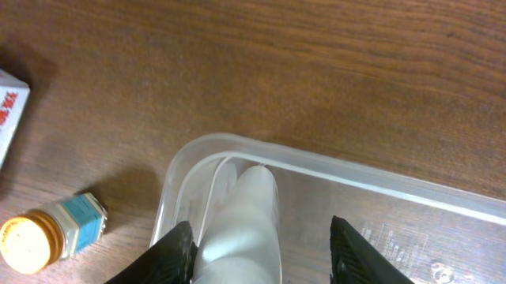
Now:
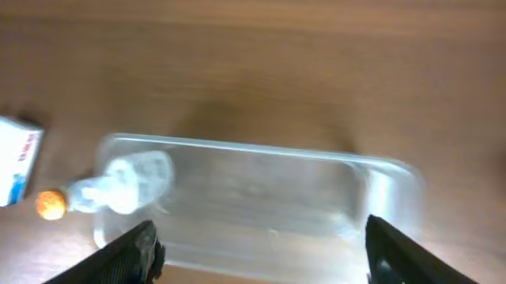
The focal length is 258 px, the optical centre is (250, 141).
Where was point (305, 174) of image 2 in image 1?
out of view
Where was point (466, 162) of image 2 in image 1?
out of view
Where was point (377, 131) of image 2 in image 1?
out of view
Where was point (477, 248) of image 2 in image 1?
out of view
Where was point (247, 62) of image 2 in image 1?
[475, 0]
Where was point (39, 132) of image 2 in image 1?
[24, 94]
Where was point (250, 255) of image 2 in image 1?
out of view
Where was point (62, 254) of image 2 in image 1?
out of view
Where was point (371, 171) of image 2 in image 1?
out of view
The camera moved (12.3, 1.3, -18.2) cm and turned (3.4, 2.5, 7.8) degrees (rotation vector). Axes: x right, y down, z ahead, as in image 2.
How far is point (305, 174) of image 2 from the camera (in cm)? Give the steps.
Match in image 1: out of view, so can't triangulate
Depth ≈ 34.7 cm
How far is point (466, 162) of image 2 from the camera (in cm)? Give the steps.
Match in image 1: out of view, so can't triangulate
Depth ≈ 32.4 cm
